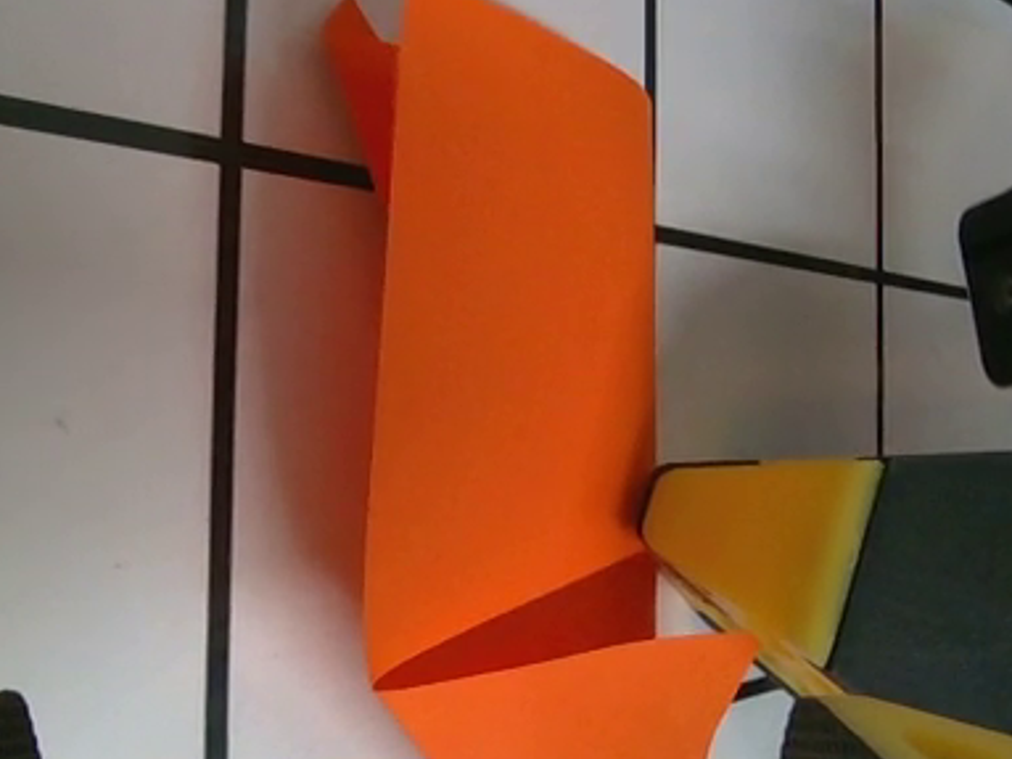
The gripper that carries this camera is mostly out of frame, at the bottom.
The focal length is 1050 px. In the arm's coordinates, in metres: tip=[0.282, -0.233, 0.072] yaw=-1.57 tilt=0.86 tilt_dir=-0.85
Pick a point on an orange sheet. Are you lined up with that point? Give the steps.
Orange sheet: pixel (566, 723)
Spot straight below the gripper: (103, 634)
Gap right in the picture ≈ 0.085 m
Gap up in the picture ≈ -0.025 m
Picture right, in the arm's axes = (cos(yaw), sin(yaw)) = (cos(-1.57), sin(-1.57)) = (0.001, -1.000)
Picture up, in the arm's axes = (-sin(yaw), cos(yaw)) = (1.000, 0.001)
Move = gap right × picture right + gap up × picture up = 0.085 × (0.001, -1.000) + (-0.025) × (1.000, 0.001) = (-0.025, -0.085) m
New position = tip + move = (0.282, -0.233) + (-0.025, -0.085) = (0.257, -0.318) m
Length of the move = √((-0.025)² + (-0.085)²) = 0.089 m
Lined up (within 0.02 m)? 0.089 ≥ 0.02, so no
